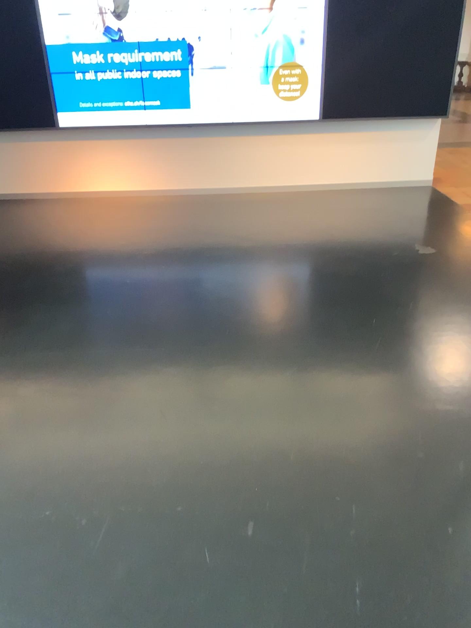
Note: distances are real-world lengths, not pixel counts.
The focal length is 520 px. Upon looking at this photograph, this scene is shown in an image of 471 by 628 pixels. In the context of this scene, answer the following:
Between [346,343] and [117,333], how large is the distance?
61.7 inches

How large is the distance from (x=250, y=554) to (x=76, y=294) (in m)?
2.76

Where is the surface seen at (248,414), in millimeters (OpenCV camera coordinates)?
(72, 582, 2824)

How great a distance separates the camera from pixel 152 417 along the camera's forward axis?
2811 mm

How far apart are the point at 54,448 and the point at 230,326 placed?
154cm

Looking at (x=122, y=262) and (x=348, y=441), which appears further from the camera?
(x=122, y=262)

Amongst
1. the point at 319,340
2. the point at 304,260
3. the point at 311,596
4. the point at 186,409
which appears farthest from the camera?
the point at 304,260

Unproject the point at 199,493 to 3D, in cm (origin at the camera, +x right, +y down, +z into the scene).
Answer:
(-16, 83, 233)

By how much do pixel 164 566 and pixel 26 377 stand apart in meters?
1.63

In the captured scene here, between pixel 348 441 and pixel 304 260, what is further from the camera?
pixel 304 260

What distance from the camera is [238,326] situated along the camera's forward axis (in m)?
3.72

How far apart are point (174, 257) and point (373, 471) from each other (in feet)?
9.97

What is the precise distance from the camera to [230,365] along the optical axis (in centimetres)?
327

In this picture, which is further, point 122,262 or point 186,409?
point 122,262

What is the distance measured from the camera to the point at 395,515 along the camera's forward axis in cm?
220

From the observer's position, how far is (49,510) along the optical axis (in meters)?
2.25

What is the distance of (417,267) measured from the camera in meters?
4.61

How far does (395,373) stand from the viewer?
10.4 feet

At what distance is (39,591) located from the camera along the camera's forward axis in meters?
1.92

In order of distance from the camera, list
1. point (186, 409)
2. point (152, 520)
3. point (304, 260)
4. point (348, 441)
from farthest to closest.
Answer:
point (304, 260)
point (186, 409)
point (348, 441)
point (152, 520)

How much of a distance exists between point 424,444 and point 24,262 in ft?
12.6

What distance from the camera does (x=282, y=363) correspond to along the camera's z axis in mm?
3289

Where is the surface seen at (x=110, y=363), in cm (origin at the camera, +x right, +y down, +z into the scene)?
(-78, 35, 329)
